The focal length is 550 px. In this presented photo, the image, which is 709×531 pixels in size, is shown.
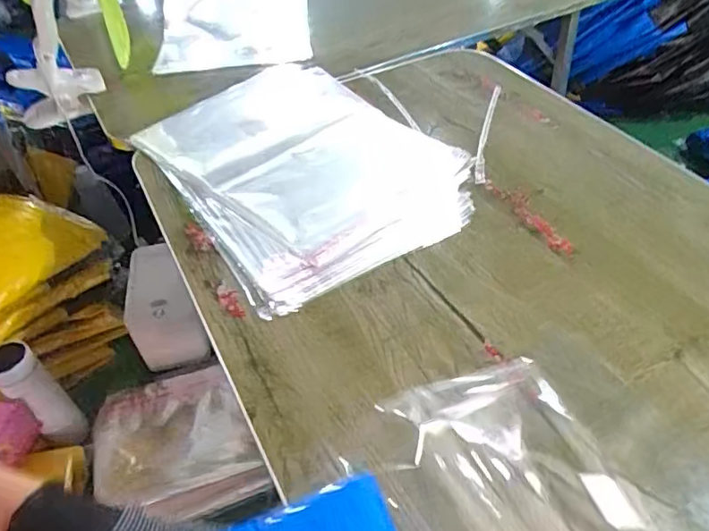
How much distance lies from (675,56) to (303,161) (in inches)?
50.22

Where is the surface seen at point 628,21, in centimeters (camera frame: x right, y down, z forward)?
(70.7, -63.1, 138.9)

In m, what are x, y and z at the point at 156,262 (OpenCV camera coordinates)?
(-0.347, -0.005, 0.991)

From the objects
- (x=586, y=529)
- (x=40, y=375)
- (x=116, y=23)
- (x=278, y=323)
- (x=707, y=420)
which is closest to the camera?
(x=586, y=529)

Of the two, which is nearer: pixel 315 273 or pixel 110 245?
pixel 315 273

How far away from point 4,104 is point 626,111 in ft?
5.07

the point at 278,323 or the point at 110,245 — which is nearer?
the point at 278,323

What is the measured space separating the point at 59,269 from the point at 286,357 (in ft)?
1.84

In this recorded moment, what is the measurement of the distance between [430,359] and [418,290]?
3.41 inches

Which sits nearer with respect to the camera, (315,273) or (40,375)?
(315,273)

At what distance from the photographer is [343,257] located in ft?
1.93

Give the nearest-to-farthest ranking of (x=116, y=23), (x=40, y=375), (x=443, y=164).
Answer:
(x=443, y=164) → (x=116, y=23) → (x=40, y=375)

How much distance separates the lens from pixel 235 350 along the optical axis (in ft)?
1.70

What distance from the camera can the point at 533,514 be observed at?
359mm

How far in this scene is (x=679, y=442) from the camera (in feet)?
1.39

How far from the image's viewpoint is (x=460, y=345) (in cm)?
50.2

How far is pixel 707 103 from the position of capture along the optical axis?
154.2cm

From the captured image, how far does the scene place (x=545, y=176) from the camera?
0.67m

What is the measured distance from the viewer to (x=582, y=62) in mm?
1445

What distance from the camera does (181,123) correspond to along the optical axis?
32.11 inches

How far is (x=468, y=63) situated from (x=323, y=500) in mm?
764

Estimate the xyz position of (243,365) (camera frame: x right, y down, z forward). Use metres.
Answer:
(-0.099, 0.090, 0.505)

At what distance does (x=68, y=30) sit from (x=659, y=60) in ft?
4.72
